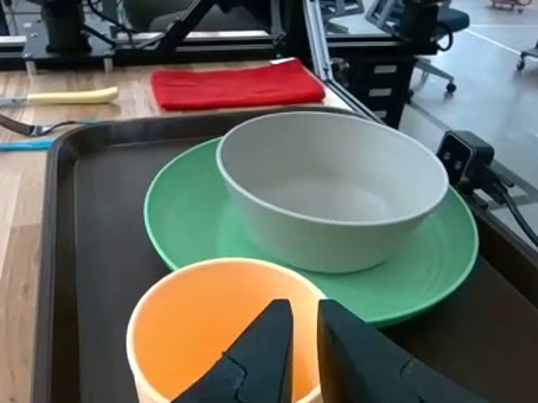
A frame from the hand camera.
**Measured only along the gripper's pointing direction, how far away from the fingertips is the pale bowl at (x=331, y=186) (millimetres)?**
318 millimetres.

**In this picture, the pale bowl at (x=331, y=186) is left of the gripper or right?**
Right.

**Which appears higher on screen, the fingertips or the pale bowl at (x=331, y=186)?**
The pale bowl at (x=331, y=186).

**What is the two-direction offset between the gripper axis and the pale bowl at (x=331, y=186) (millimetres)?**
Right by 48 millimetres; down by 37 millimetres.

